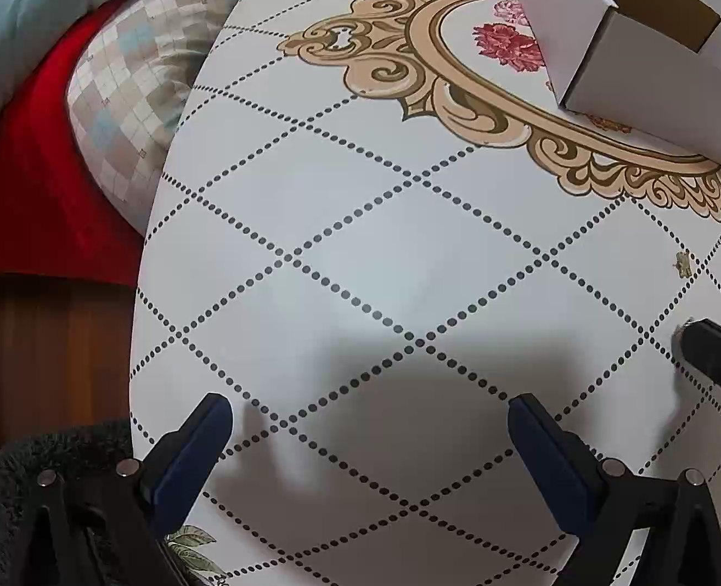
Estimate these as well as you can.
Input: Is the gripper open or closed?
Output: The gripper is open.
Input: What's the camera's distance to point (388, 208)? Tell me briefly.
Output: From where the picture was taken, point (388, 208) is about 13.3 centimeters away.
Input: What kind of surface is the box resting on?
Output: It is resting on a table with a white patterned cover.
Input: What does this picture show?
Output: A robot's gripper is held over a white table cover with a dotted diamond pattern and an ornate printed frame, with an open box at the top right and a checked cushion and red fabric at the top left.
